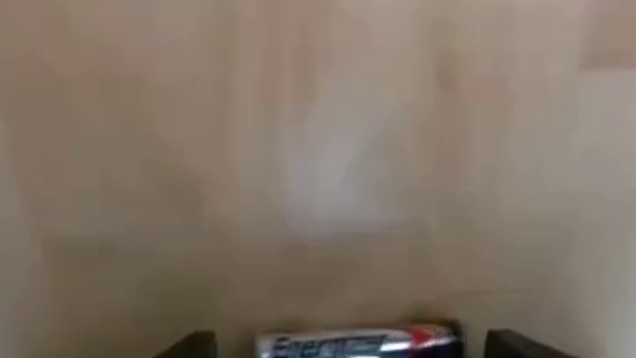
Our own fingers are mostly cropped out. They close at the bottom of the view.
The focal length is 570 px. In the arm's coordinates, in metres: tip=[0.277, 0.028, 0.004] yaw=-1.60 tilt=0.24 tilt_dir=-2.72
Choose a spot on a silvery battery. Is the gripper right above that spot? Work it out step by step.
Silvery battery: pixel (353, 351)
Where the gripper would land: (344, 311)
Offset right in the image ≈ 0.001 m
Offset up in the image ≈ -0.007 m
Image right, in the arm's axes = (cos(yaw), sin(yaw)) = (cos(-1.60), sin(-1.60)) = (-0.029, -1.000)
Image up, in the arm's axes = (-sin(yaw), cos(yaw)) = (1.000, -0.029)
Move = offset right * image right + offset up * image up = 0.001 * (-0.029, -1.000) + (-0.007) * (1.000, -0.029) = (-0.007, -0.001) m
Goal = tip + move = (0.277, 0.028) + (-0.007, -0.001) = (0.270, 0.027) m
Distance to move = sqrt((-0.007)^2 + (-0.001)^2) = 0.007 m
Lined up (within 0.02 m)? 0.007 < 0.02, so yes
